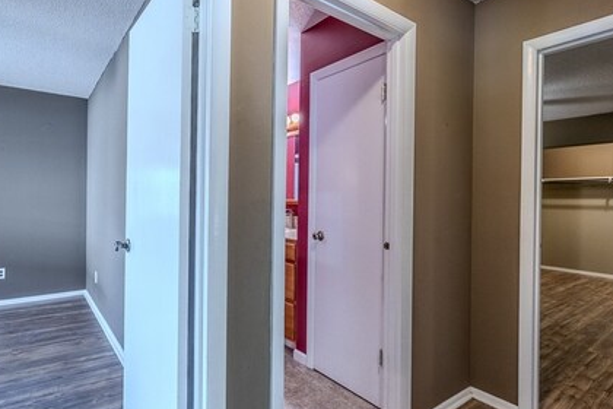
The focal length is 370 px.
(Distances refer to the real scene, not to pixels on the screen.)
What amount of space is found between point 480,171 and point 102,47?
9.57 ft

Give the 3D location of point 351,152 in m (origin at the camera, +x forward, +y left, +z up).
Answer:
(2.24, -0.27, 0.32)

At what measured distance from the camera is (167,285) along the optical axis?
1.34 metres

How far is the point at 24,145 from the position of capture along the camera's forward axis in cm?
408

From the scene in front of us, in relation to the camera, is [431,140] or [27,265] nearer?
[431,140]

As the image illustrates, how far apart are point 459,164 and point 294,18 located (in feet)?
4.82

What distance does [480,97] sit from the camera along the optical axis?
2151 millimetres

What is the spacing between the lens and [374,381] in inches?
82.9

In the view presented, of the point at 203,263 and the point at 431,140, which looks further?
the point at 431,140

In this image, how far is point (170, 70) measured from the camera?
4.51ft

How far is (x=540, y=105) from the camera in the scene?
1.95 m

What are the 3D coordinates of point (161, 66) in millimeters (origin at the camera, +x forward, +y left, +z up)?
(1457, 575, 549)

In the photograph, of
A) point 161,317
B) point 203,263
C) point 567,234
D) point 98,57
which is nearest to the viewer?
point 203,263

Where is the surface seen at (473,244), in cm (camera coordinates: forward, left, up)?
(220, -100, -24)

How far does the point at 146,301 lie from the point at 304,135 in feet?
5.08

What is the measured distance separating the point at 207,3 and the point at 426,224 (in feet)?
4.68

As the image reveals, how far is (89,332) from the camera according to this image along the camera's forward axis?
3.21 m

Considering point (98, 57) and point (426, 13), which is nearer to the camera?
point (426, 13)

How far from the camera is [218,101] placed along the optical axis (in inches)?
45.6

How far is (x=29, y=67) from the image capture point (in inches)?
134

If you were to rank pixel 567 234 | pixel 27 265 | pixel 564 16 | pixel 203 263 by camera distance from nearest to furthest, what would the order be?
pixel 203 263, pixel 564 16, pixel 27 265, pixel 567 234

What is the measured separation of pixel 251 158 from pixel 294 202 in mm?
2064

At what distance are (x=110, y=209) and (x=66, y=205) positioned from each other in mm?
1774
